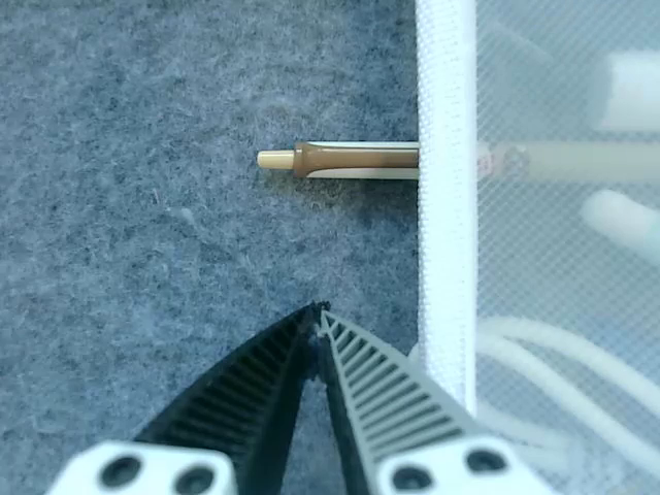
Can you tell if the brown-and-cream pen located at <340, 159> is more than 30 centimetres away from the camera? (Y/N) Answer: N.
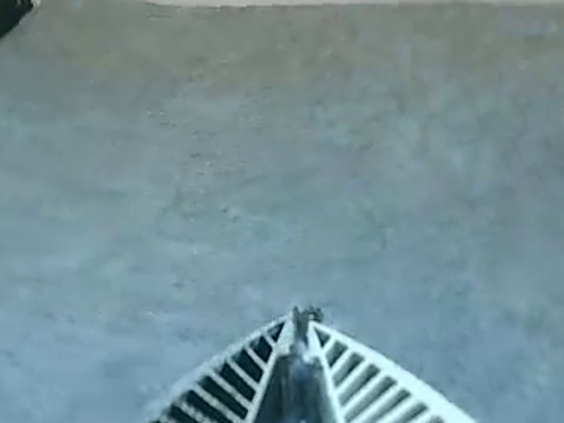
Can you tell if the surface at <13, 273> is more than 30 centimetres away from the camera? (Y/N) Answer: Y.
